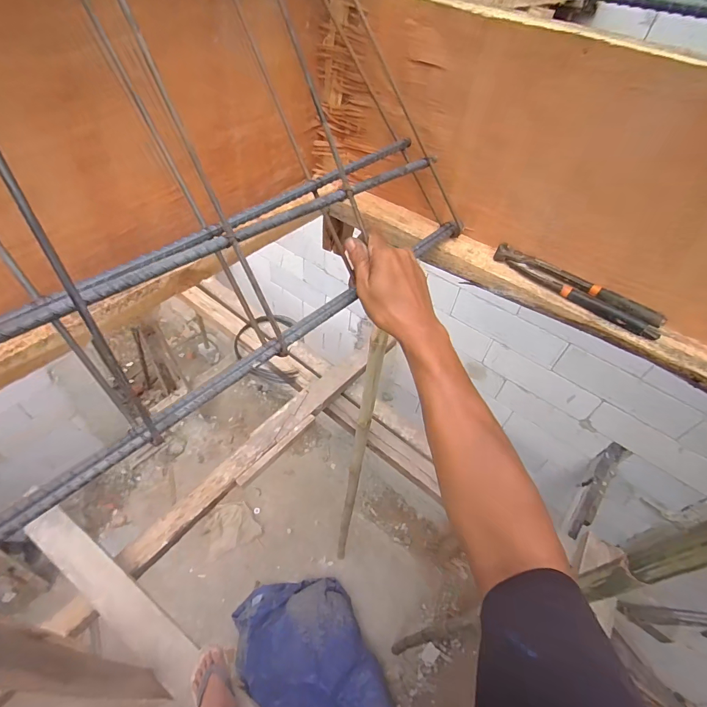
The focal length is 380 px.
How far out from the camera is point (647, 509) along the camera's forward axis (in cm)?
197.3

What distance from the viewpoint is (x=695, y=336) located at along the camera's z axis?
1.556 ft

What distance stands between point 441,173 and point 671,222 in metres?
0.281

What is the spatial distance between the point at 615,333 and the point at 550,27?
1.119 feet

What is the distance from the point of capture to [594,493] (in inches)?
70.22

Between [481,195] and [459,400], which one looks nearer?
[459,400]

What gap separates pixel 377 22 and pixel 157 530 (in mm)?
1611

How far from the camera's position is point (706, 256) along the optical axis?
0.424 m

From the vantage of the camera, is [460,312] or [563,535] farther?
[460,312]

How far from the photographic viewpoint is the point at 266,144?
0.552 metres

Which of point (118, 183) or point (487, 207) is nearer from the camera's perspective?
point (118, 183)

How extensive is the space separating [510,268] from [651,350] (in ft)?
0.637

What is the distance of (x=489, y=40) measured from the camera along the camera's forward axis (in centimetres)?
41.6

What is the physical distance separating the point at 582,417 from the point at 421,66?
1.924 meters

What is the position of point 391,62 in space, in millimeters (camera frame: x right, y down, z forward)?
(49, -375, 493)

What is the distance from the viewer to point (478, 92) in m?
0.454

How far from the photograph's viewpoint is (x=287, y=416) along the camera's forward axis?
175.6cm

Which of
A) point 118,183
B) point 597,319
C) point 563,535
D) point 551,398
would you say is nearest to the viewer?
point 118,183

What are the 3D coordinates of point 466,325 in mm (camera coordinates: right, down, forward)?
(616, -151, 2082)

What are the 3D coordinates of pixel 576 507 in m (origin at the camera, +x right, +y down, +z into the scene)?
(1.025, 0.705, 1.759)

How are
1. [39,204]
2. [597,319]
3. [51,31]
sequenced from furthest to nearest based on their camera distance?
[597,319], [39,204], [51,31]

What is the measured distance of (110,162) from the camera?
0.394m

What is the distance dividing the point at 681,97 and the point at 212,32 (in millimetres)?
469
